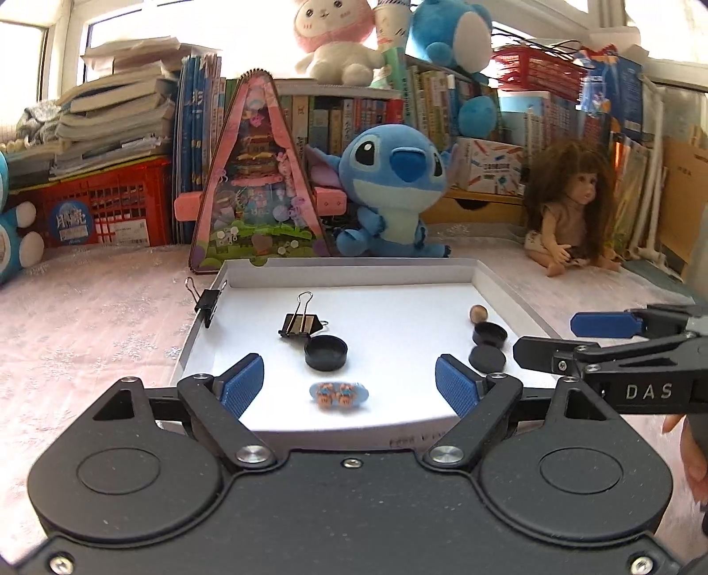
Q: Please tell me the depth of point 387,343 as seen from the camera.
A: Roughly 286 mm.
Q: Guess how far point 588,134 is from the lens.
A: Roughly 555 mm.
Q: i need the depth for point 273,281
A: Roughly 360 mm.
Q: How far is point 387,343 located from point 291,342?
A: Roughly 83 mm.
Q: Depth of point 255,536 from the viewer?
A: Roughly 38 mm.
